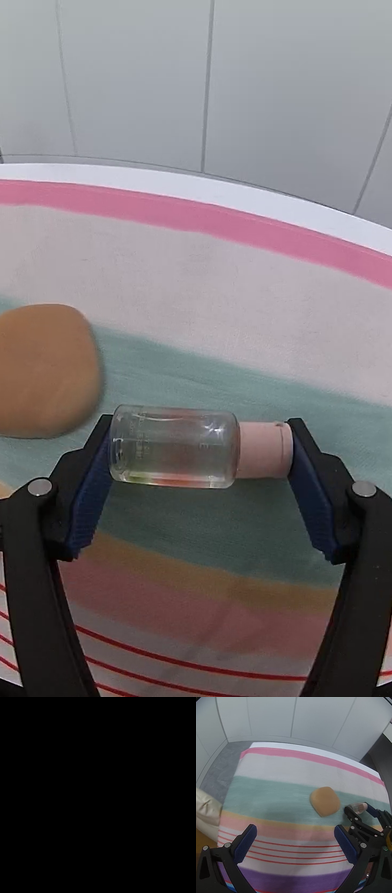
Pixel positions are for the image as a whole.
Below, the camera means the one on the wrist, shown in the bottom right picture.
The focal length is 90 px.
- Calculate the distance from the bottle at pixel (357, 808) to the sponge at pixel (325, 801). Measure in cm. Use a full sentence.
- The segment joining the bottle at pixel (357, 808) and the sponge at pixel (325, 801) has a length of 8 centimetres.
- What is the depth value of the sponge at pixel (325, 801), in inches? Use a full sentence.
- The camera is separated from the sponge at pixel (325, 801) by 7 inches.
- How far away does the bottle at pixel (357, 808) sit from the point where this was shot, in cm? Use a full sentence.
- The bottle at pixel (357, 808) lies at roughly 17 centimetres from the camera.
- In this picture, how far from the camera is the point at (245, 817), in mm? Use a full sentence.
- From the lens, the point at (245, 817) is about 158 millimetres away.
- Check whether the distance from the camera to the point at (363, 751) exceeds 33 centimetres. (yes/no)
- yes
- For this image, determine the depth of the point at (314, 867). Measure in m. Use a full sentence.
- In this image, the depth of the point at (314, 867) is roughly 0.14 metres.
